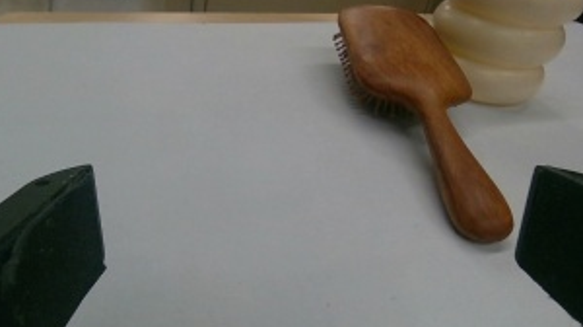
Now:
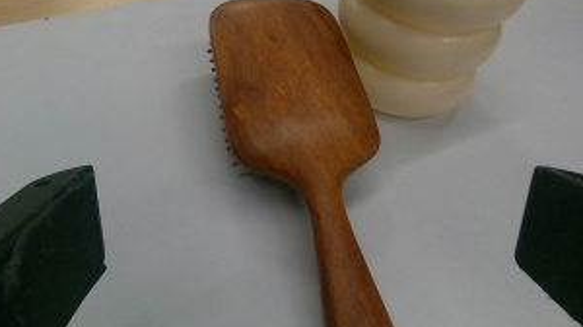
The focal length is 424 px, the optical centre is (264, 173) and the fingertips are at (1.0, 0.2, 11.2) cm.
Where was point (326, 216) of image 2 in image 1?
[435, 118]
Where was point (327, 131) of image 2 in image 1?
[434, 73]
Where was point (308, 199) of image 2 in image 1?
[420, 111]
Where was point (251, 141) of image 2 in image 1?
[377, 73]
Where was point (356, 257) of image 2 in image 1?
[462, 143]
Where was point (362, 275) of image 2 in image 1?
[466, 151]
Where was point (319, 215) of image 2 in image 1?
[430, 118]
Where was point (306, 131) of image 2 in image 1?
[418, 70]
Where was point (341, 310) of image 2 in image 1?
[453, 166]
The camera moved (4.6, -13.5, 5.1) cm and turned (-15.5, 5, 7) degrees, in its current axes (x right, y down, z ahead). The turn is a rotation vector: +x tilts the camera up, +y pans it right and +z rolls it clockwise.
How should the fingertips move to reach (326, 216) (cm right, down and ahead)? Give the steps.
In image 1: (435, 118)
Lens distortion: small
With the camera's turn undone = (435, 118) rotated by (15.5, -5, -7) degrees = (390, -22)
Parallax in y = -22 - 216 = -238 px
Pixels from centre = -22 - 173 = -195 px
Depth = (focal length · move down - pixels from centre · move ahead) / parallax = (424 · (-13.5) - (-195) · 5.1) / (-238) = (-5724 - (-994.5)) / (-238) = -4729.5 / (-238) = 19.9 cm
Right of the camera = (x - centre x) · depth / focal length = (326 - 264) · 19.9 / 424 = 2.9 cm
Down from the camera = (y - centre y) · depth / focal length = (216 - 173) · 19.9 / 424 = 2.0 cm
From the fingertips = (right, down, depth) - fingertips = (2.9, 2.0, 19.9) - (1.0, 0.2, 11.2) = (1.9, 1.8, 8.7) cm
If I closed now, would that point be between the fingertips? no
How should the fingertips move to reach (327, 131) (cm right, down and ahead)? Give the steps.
In image 1: (434, 73)
Lens distortion: small
With the camera's turn undone = (434, 73) rotated by (15.5, -5, -7) degrees = (387, -75)
Parallax in y = -75 - 131 = -206 px
Pixels from centre = -75 - 173 = -248 px
Depth = (focal length · move down - pixels from centre · move ahead) / parallax = (424 · (-13.5) - (-248) · 5.1) / (-206) = (-5724 - (-1264.8)) / (-206) = -4459.2 / (-206) = 21.6 cm
Right of the camera = (x - centre x) · depth / focal length = (327 - 264) · 21.6 / 424 = 3.2 cm
Down from the camera = (y - centre y) · depth / focal length = (131 - 173) · 21.6 / 424 = -2.1 cm
From the fingertips = (right, down, depth) - fingertips = (3.2, -2.1, 21.6) - (1.0, 0.2, 11.2) = (2.2, -2.3, 10.4) cm
If I closed now, would that point be between the fingertips? no
